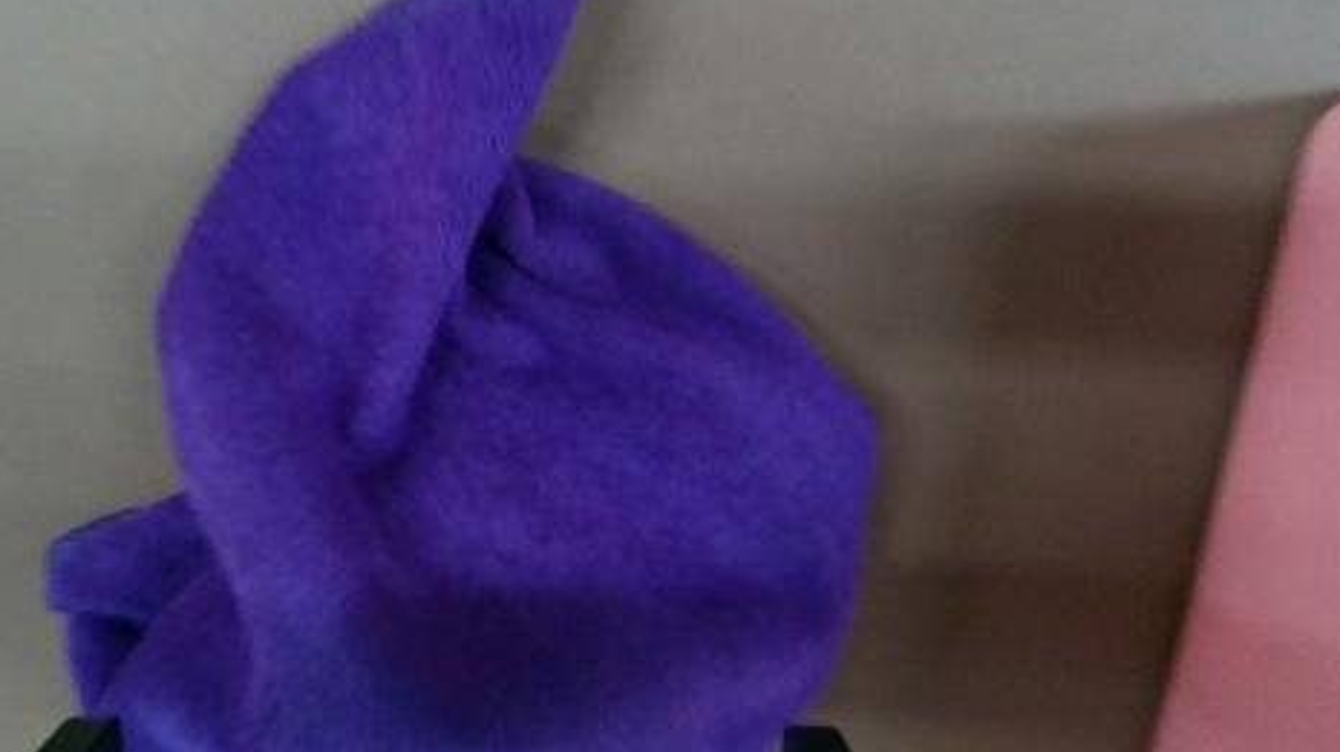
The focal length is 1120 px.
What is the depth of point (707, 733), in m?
0.223
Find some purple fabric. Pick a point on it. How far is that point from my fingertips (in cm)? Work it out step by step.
Where the fingertips would meet: pixel (464, 747), depth ≈ 16.4 cm
Purple fabric: pixel (488, 594), depth ≈ 21.8 cm
Forward = object depth - fingertip depth = 21.8 - 16.4 = 5.4 cm
Right of the fingertips ≈ 0.1 cm
Down from the fingertips ≈ -1.0 cm
Total distance = √(forward² + right² + down²) = √(5.4² + 0.1² + (-1.0)²) = 5.5 cm
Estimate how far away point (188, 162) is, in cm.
22.1
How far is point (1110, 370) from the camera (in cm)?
22.1
